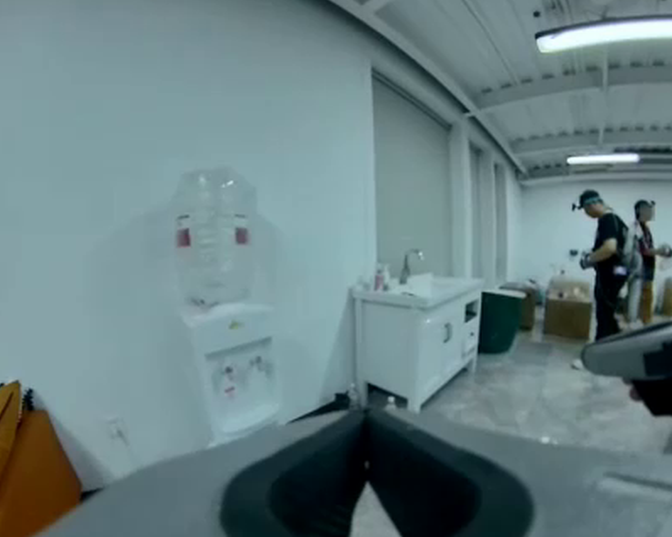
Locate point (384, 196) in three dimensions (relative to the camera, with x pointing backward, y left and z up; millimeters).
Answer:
(-2026, -387, 591)

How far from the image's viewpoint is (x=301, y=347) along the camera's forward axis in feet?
4.783

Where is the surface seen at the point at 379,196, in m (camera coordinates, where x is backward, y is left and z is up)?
(-1.982, -0.338, 0.577)

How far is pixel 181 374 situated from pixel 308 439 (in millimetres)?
1290

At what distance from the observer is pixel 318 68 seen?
4.740 ft

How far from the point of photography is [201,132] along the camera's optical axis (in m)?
1.073

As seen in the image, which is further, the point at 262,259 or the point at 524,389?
the point at 524,389

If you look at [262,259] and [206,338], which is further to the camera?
[262,259]

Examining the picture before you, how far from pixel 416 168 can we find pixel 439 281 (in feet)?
3.712

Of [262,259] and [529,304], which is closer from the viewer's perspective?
[262,259]

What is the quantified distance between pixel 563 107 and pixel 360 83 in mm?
2901

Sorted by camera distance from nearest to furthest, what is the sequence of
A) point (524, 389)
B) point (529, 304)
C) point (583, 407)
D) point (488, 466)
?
point (488, 466) → point (583, 407) → point (524, 389) → point (529, 304)

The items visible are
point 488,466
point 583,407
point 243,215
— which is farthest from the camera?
point 583,407

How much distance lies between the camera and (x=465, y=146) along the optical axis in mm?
2807

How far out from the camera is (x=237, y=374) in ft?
2.949

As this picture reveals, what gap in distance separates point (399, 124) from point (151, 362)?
2.548m

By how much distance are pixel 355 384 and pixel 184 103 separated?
193.9cm

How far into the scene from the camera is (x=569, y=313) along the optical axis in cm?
248.1

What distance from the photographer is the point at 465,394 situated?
163.5cm

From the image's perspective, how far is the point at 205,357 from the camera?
32.13 inches

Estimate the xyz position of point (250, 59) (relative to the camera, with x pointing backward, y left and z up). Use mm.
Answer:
(-1170, 483, 1147)

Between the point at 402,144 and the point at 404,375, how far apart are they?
198.5 cm

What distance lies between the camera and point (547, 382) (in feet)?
5.222
